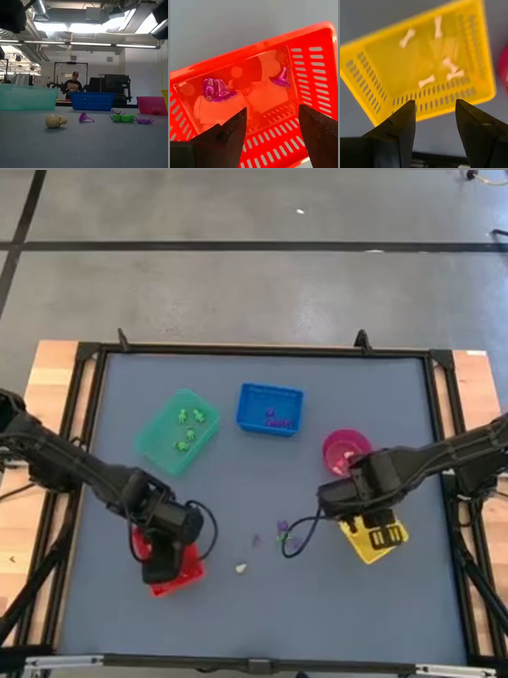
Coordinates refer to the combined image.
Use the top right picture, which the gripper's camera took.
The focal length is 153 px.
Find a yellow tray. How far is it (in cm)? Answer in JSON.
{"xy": [356, 60], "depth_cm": 18.1}
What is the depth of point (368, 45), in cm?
19.7
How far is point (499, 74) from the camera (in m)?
0.22
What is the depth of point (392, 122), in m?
0.07
